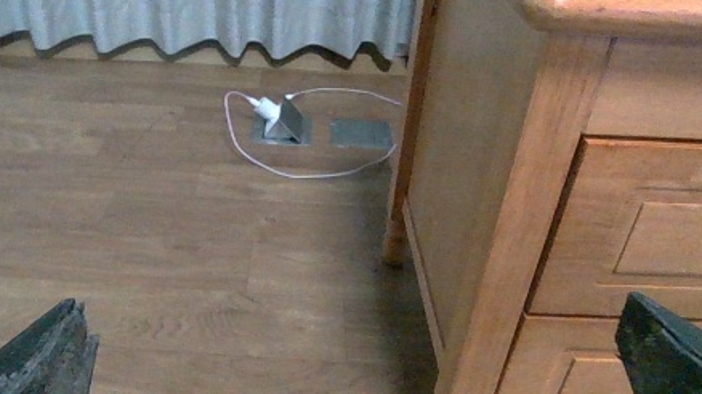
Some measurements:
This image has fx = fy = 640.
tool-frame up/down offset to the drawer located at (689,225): 16 cm down
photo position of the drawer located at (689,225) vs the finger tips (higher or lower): Higher
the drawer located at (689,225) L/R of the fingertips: Right
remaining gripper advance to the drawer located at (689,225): 29 cm
